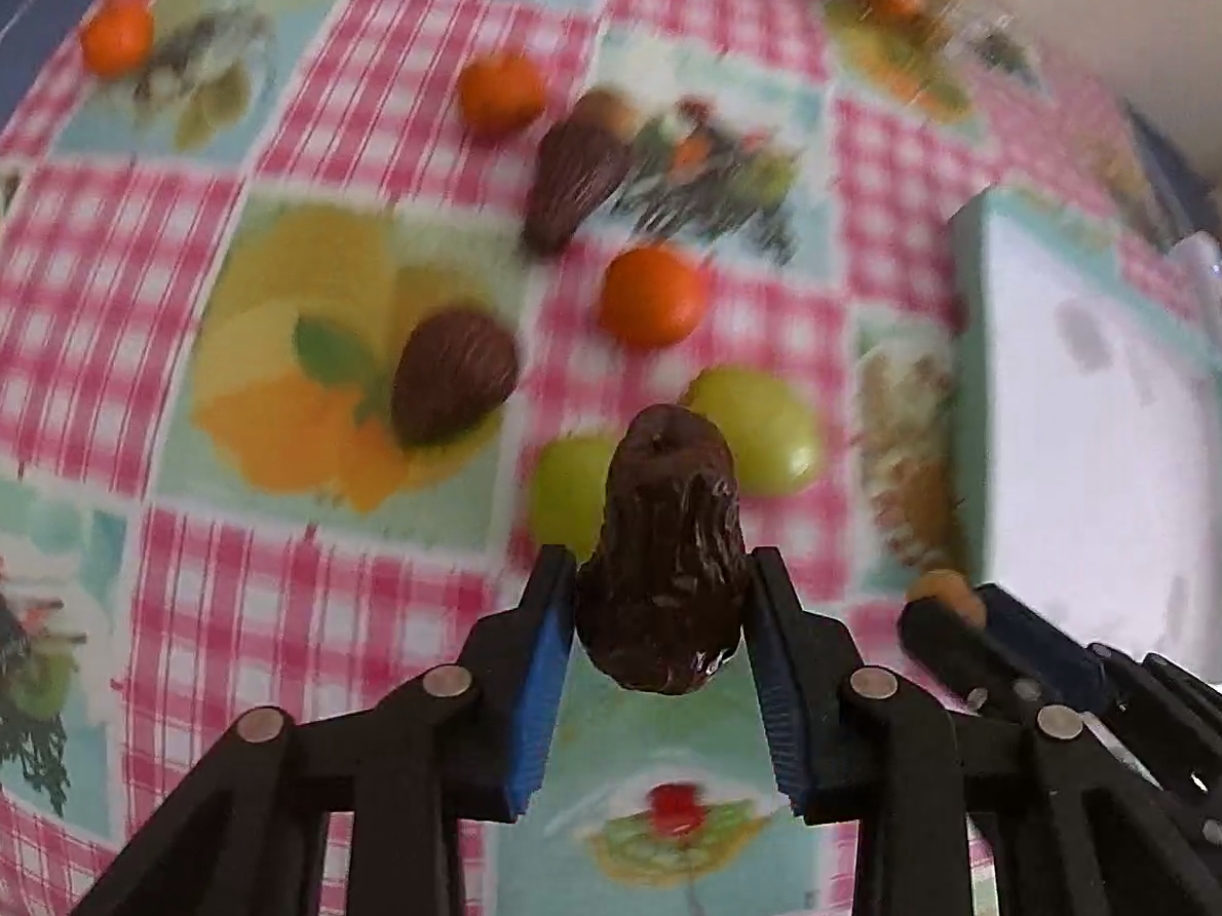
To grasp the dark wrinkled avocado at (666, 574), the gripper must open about 2.6 cm.
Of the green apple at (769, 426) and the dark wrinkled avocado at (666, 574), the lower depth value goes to the dark wrinkled avocado.
